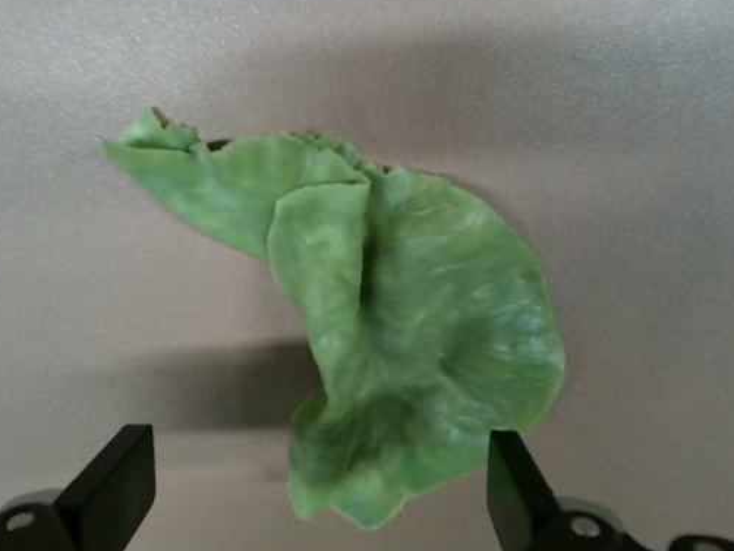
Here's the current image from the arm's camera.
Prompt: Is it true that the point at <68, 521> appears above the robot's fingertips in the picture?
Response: No.

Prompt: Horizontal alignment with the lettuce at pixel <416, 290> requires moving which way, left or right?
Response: Right.

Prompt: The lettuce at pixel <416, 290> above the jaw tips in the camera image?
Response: Yes.

